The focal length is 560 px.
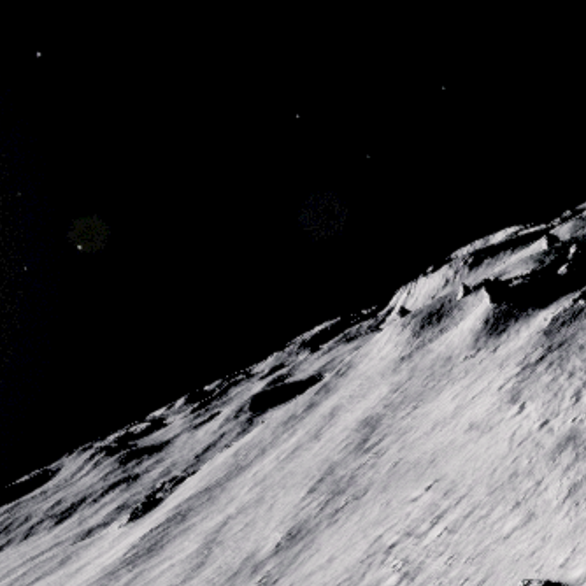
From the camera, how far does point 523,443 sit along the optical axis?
35.3 m

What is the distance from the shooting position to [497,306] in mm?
73818

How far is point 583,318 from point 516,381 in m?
11.8

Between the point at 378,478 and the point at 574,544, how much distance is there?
77.2 ft

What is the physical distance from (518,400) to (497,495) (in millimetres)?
13141

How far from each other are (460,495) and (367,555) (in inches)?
238

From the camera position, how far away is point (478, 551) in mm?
26936

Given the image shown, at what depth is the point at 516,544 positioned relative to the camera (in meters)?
25.3

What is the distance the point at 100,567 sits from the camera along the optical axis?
73.6 meters

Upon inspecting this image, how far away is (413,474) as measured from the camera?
41.7 metres

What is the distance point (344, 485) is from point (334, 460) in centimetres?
987

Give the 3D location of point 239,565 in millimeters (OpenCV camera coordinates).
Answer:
(-4624, 20259, 44986)

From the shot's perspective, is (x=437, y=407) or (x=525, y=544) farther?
(x=437, y=407)

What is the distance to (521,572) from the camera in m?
23.1

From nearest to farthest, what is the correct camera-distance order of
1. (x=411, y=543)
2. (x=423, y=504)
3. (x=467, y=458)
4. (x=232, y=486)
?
(x=411, y=543)
(x=423, y=504)
(x=467, y=458)
(x=232, y=486)

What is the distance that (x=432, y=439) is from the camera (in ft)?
152

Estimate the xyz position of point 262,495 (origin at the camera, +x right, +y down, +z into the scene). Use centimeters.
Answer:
(-412, 2150, 6406)

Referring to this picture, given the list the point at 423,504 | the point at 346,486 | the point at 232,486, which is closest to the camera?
the point at 423,504

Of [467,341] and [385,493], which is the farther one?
[467,341]

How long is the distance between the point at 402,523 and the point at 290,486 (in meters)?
25.6

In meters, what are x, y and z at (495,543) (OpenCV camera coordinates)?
(7.89, 10.09, 26.66)

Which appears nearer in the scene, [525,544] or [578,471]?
[525,544]

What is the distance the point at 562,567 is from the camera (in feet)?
71.3
